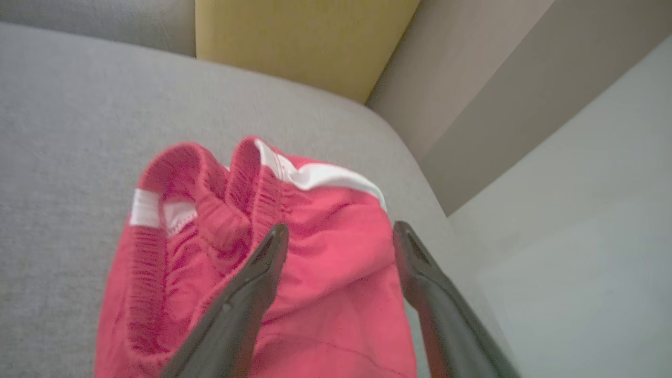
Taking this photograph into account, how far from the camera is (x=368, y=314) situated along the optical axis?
13.6 cm

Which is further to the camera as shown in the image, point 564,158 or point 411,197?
point 564,158

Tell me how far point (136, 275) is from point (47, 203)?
0.077 meters

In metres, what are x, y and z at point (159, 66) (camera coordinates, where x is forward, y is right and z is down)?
(0.227, -0.159, -0.130)

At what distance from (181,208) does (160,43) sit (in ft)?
1.318

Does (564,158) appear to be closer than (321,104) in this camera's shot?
No

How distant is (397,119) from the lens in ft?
1.517

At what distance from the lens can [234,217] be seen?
4.42 inches

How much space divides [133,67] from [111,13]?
23.5 centimetres

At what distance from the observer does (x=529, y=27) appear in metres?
0.270

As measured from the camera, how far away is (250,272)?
0.081m

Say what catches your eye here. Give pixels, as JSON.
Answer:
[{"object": "red shorts", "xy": [336, 294]}]

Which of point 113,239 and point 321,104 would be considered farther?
point 321,104

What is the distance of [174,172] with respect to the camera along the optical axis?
131 millimetres

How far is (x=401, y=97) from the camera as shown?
448 mm

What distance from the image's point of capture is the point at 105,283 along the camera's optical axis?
0.124 metres

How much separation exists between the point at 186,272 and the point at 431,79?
16.48 inches

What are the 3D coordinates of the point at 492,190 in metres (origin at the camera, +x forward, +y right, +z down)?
(0.546, 0.333, -0.041)
